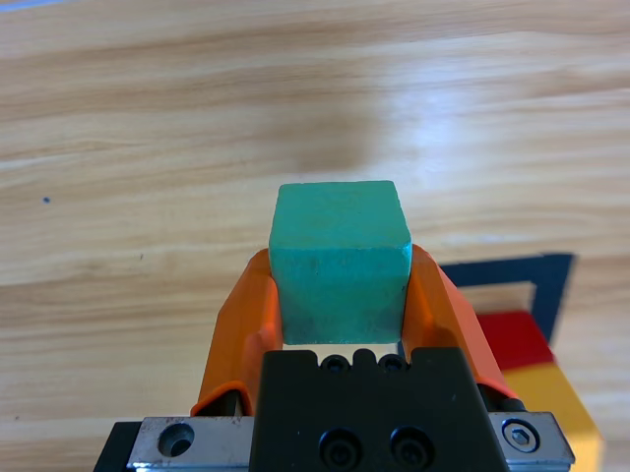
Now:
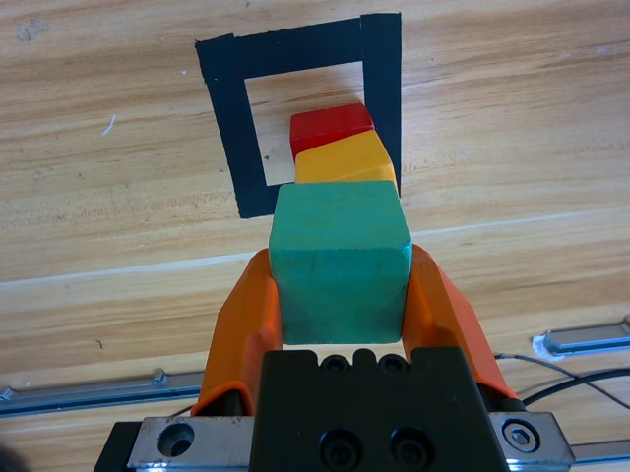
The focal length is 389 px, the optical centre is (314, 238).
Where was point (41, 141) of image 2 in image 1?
hidden
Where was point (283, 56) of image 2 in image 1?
[466, 278]
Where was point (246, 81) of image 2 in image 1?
hidden
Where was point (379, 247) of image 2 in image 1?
moved
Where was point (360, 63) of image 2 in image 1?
[532, 284]
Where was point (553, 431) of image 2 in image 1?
on the gripper
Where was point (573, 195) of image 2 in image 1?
out of view
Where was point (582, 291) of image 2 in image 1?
out of view
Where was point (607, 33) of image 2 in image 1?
out of view
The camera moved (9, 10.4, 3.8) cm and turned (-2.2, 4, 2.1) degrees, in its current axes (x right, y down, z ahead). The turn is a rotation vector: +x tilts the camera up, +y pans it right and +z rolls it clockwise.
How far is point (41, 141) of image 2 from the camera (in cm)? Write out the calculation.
In image 1: hidden, so can't triangulate
Depth ≈ 21.6 cm
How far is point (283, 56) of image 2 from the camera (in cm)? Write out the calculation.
In image 1: (466, 278)
Lens distortion: small
Without the rotation = (466, 278) rotated by (2.2, -4, -2.1) degrees = (436, 257)
Disparity in y = 257 - 56 = 201 px
Pixels from centre = 257 - 238 = 19 px
Depth = (focal length · move down - pixels from centre · move ahead) / disparity = (389 · 10.4 - 19 · 3.8) / 201 = (4045.6 - 72.2) / 201 = 3973.4 / 201 = 19.8 cm
